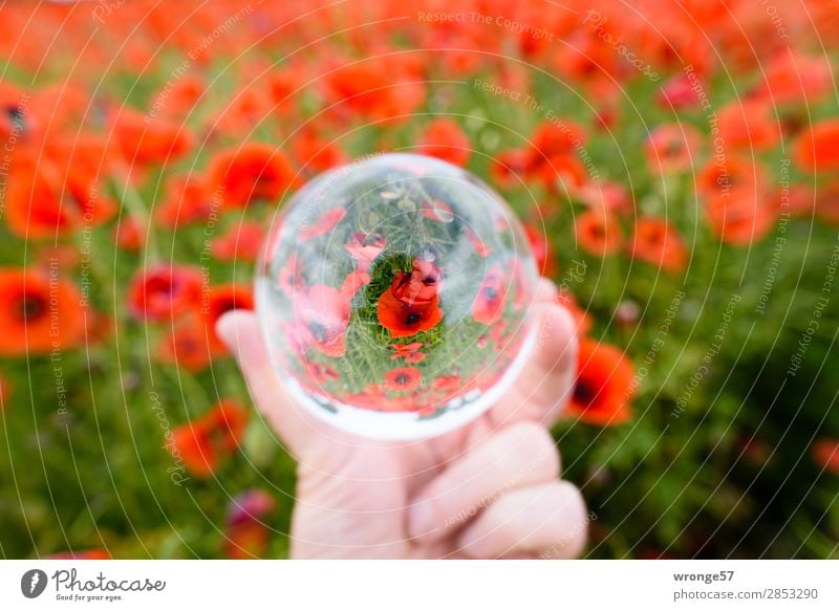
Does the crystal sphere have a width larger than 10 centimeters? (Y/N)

N

